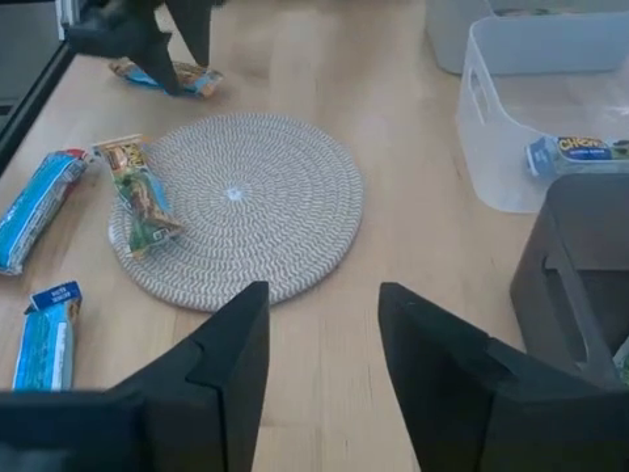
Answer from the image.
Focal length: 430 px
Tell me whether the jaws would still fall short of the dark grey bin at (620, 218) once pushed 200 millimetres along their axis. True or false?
False.
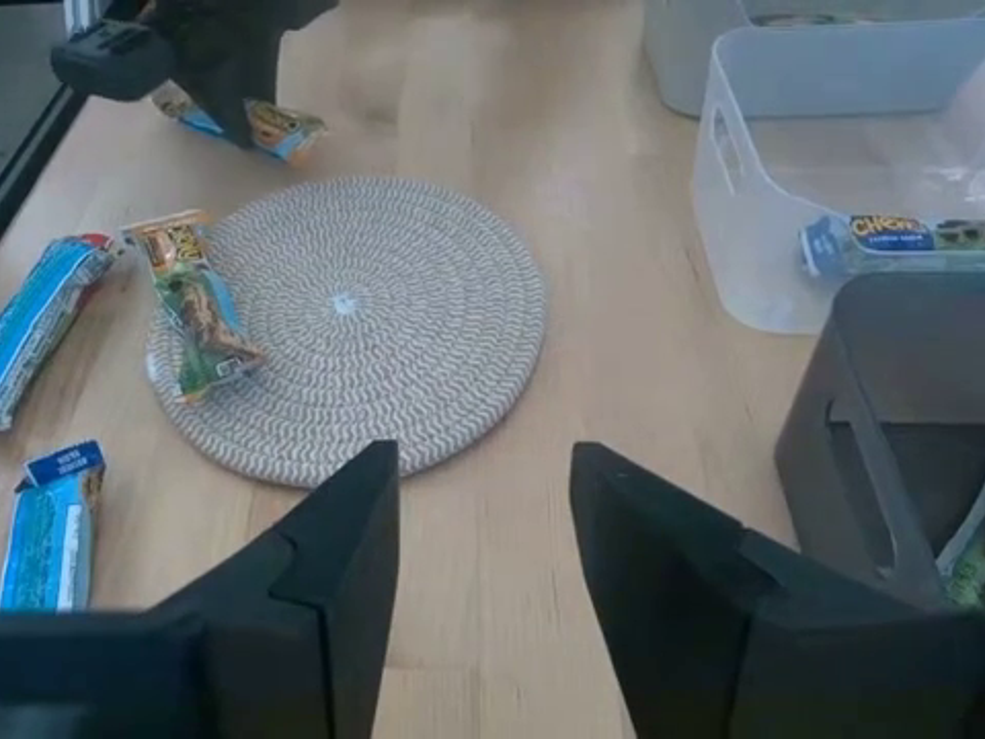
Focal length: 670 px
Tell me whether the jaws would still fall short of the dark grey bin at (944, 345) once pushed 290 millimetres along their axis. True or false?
False.
